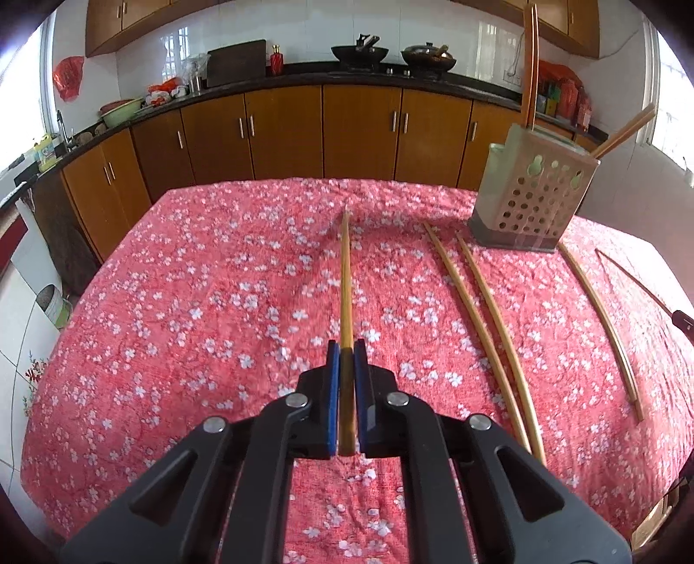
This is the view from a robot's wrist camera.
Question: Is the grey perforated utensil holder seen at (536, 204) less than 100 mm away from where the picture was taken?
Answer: No

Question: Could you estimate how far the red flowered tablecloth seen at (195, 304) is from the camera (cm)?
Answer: 20.8 cm

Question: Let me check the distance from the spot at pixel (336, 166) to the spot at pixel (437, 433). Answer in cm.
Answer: 142.7 cm

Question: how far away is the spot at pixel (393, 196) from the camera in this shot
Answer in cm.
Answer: 34.3 cm

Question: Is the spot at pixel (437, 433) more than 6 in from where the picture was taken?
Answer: No

